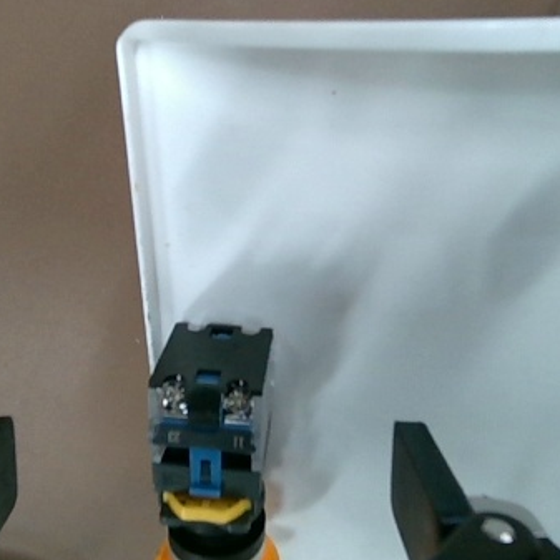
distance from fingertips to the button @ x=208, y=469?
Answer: The gap is 2.3 centimetres.
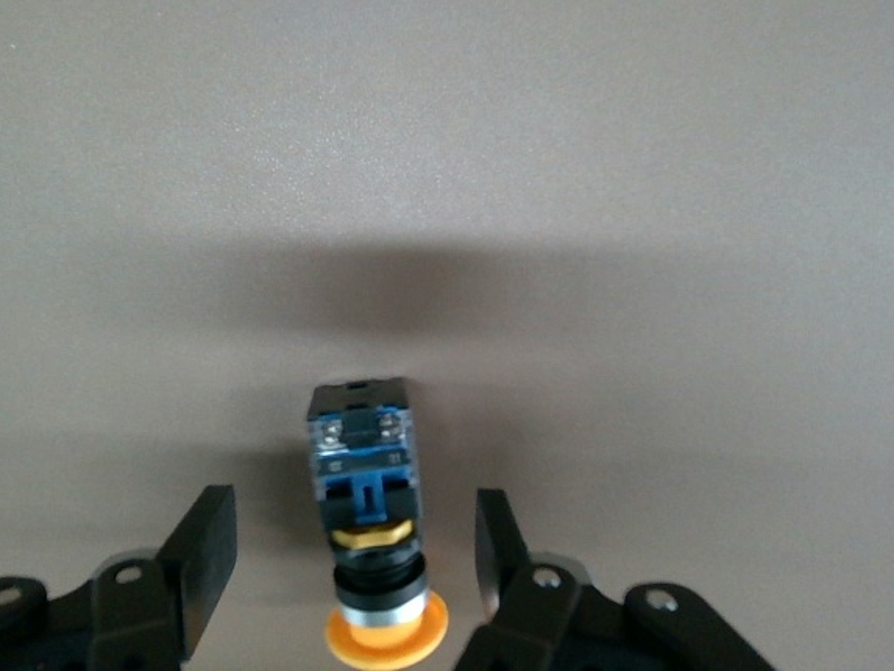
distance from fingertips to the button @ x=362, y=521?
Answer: The gap is 1.2 centimetres.
